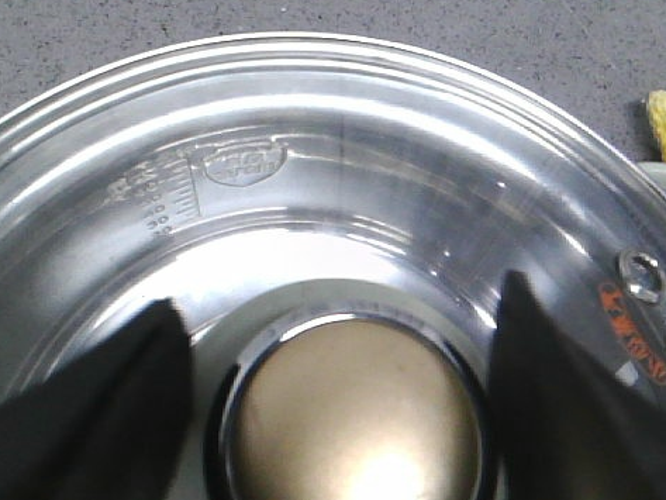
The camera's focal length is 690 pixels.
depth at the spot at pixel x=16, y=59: 0.36 meters
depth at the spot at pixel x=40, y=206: 0.20 meters
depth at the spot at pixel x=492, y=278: 0.24 meters
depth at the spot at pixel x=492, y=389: 0.11 meters
